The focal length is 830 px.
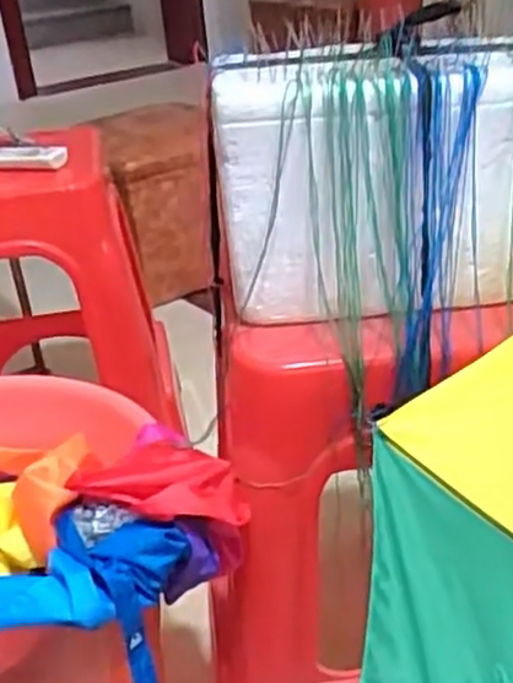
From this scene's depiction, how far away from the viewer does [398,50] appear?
61.7 centimetres

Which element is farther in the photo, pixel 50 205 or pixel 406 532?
pixel 50 205

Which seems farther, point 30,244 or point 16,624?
point 30,244

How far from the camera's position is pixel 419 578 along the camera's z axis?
1.292ft

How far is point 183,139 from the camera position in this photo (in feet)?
5.172

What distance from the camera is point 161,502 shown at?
610 millimetres

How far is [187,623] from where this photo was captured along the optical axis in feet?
3.266

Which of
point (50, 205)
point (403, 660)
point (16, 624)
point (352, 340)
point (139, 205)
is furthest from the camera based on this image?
point (139, 205)

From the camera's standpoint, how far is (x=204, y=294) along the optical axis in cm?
172.5

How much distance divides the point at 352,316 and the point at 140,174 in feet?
3.293

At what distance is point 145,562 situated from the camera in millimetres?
594

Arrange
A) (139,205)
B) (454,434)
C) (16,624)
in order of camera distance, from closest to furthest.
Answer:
1. (454,434)
2. (16,624)
3. (139,205)

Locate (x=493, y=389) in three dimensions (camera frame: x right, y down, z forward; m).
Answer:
(0.135, 0.027, 0.465)

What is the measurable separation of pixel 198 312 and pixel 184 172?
0.279 metres

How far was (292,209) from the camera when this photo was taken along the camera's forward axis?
623 millimetres

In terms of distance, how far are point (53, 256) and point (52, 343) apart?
0.498 m

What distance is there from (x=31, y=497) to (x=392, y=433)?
29.4 cm

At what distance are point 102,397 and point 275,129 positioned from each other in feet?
1.094

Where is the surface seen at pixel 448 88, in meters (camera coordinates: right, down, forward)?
(0.133, -0.175, 0.581)

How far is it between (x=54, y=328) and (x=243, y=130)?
0.887 meters

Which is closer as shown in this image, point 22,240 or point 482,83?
point 482,83

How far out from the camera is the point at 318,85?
58.3 cm

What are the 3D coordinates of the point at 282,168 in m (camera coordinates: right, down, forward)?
(0.019, -0.123, 0.605)
